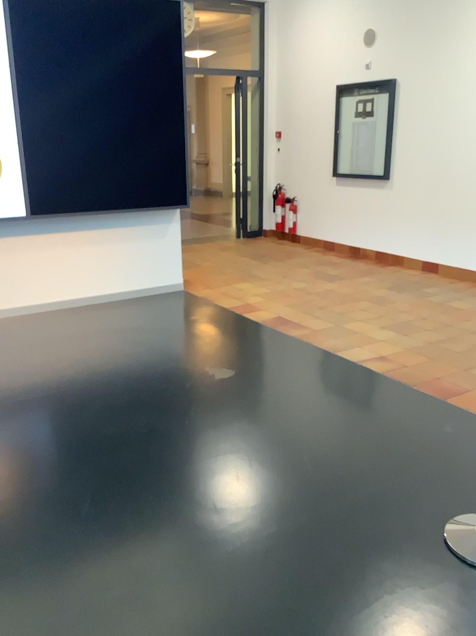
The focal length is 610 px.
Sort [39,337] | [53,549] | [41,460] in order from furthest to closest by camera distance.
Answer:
[39,337], [41,460], [53,549]

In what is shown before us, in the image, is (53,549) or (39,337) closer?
(53,549)

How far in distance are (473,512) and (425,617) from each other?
2.41ft

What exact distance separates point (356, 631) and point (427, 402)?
192cm

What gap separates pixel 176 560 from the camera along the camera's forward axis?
227 cm

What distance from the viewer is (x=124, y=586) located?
2142mm

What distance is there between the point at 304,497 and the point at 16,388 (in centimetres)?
209

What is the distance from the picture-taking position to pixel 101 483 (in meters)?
2.78

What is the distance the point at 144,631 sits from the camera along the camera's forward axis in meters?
1.94

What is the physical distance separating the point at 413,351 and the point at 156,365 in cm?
186

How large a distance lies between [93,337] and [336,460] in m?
2.43

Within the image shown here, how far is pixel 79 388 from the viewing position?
382 centimetres

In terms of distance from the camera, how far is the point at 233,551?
2324 mm

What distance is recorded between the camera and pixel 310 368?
163 inches

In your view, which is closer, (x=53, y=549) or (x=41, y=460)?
(x=53, y=549)

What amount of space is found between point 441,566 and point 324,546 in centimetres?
43

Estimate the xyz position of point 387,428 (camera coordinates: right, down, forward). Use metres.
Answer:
(0.81, 0.60, 3.31)

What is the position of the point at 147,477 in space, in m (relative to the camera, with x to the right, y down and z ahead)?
(-0.42, 0.74, 2.83)

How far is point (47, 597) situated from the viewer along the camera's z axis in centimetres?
209

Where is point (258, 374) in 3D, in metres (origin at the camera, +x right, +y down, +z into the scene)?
(0.14, 0.37, 4.04)

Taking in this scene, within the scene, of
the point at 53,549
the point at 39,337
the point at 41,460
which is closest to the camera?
the point at 53,549

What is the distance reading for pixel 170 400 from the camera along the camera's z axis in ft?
12.0
